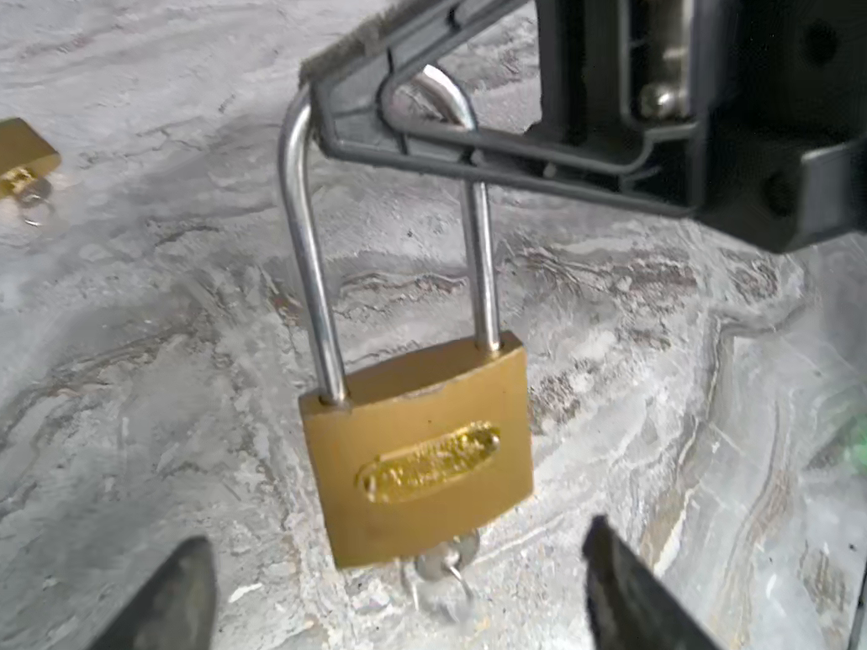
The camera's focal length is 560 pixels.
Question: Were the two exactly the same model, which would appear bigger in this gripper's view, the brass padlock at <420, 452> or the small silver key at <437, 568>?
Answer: The brass padlock

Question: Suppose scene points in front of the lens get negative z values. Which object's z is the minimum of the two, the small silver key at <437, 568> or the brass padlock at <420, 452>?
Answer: The small silver key

